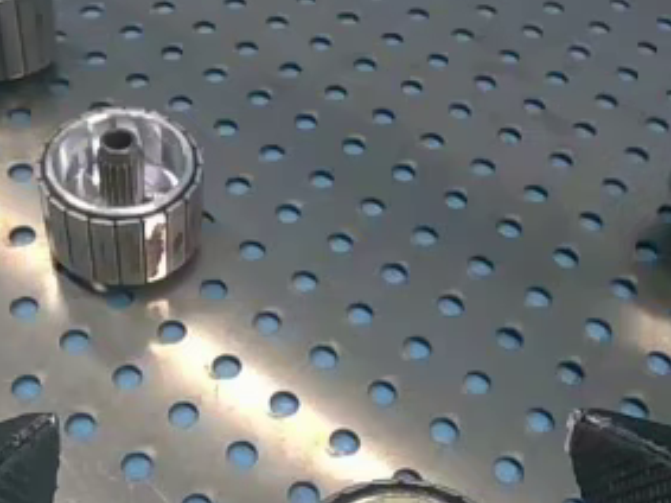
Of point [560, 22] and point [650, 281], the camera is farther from point [560, 22].
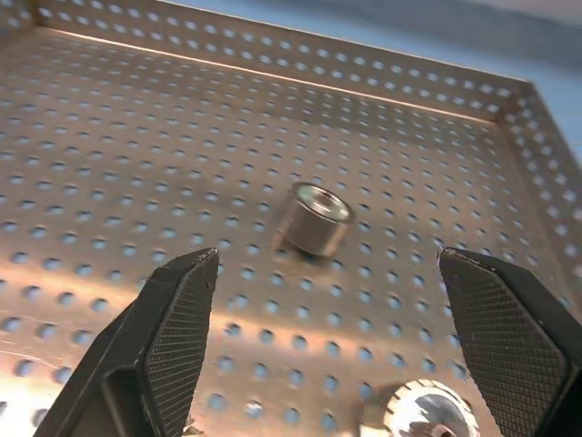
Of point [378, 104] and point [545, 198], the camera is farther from point [378, 104].
